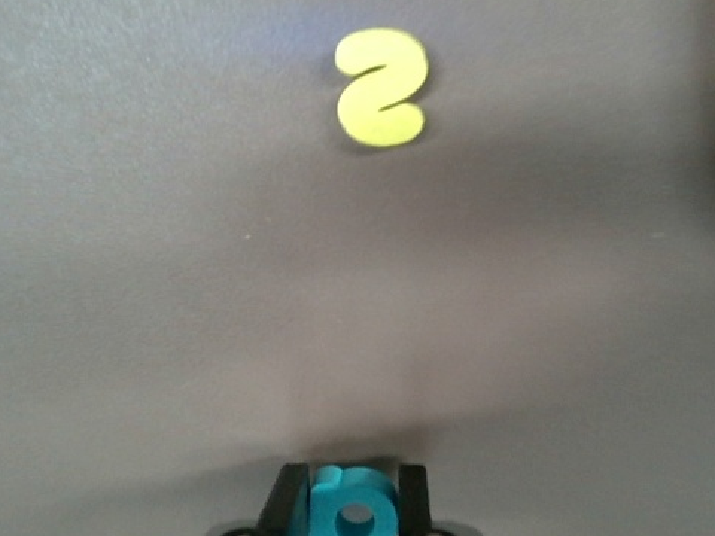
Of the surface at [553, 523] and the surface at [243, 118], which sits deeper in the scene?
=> the surface at [553, 523]
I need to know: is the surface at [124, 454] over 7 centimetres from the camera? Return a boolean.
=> true
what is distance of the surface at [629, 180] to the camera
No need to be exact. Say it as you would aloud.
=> fourteen centimetres
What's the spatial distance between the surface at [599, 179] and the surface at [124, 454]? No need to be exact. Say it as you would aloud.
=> fifteen centimetres
